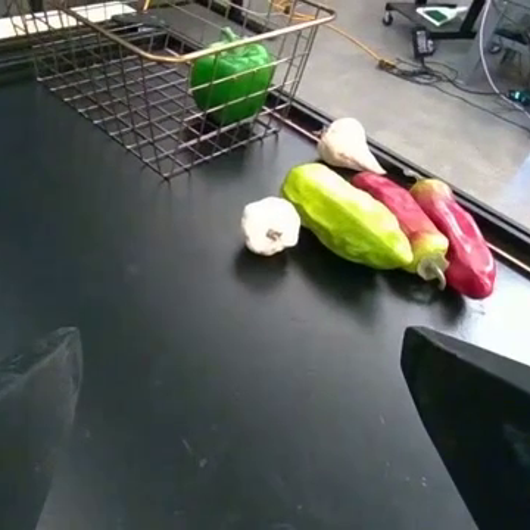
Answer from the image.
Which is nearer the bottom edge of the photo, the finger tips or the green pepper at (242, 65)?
the finger tips

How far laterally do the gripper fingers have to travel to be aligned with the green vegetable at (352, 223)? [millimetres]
right: 99 mm

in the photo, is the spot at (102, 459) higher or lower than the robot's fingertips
lower

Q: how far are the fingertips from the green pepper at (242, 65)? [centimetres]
about 41.0 cm

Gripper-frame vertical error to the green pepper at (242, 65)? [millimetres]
up: 75 mm

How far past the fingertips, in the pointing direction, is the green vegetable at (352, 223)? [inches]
about 9.9 in

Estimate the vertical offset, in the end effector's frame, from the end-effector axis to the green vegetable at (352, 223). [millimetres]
down: 40 mm

